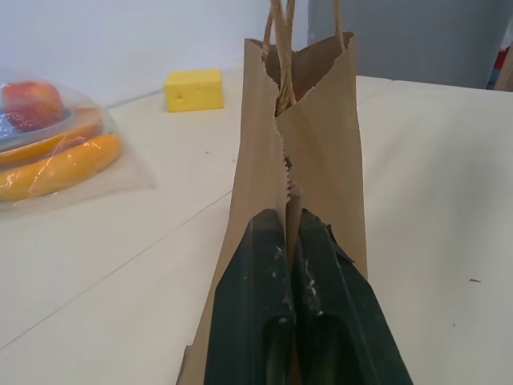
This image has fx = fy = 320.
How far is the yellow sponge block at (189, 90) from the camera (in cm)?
59.5
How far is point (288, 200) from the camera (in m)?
0.080
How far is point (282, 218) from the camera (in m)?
0.078
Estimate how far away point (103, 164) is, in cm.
40.3
